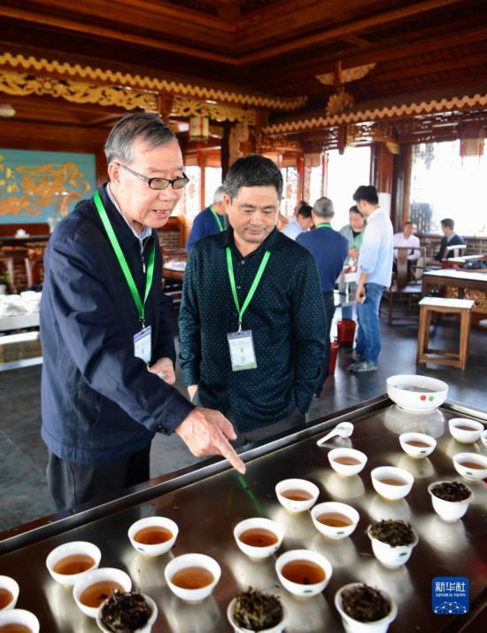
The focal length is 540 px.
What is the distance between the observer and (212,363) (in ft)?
6.57

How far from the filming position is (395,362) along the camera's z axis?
5.54 m

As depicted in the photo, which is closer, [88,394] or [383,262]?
[88,394]

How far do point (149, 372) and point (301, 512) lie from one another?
48cm

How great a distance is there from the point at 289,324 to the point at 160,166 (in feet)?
2.74

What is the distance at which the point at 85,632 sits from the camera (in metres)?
0.90

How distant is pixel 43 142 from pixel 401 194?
631cm

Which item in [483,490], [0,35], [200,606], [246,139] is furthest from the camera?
[246,139]

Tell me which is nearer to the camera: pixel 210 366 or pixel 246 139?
pixel 210 366

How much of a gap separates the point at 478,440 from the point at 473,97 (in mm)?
4923

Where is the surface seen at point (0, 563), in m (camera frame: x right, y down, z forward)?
(-0.48, 0.49, 1.07)

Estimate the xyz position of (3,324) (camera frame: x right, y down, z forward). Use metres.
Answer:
(-1.74, 0.06, 3.93)

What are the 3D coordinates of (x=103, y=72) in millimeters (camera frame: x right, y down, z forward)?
(-1427, -2480, 5504)

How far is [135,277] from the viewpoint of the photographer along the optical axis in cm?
153

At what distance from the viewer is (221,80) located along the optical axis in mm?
7047

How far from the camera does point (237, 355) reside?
6.23 ft

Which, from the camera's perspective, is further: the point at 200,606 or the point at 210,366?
the point at 210,366

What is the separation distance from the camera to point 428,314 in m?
5.55

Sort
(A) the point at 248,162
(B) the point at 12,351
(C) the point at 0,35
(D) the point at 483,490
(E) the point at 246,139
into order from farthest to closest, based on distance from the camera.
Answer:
(E) the point at 246,139 → (C) the point at 0,35 → (B) the point at 12,351 → (A) the point at 248,162 → (D) the point at 483,490

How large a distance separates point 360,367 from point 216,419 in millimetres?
4163

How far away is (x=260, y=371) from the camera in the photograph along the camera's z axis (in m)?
1.93

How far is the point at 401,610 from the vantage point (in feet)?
3.14

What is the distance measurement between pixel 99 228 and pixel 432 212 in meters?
8.78
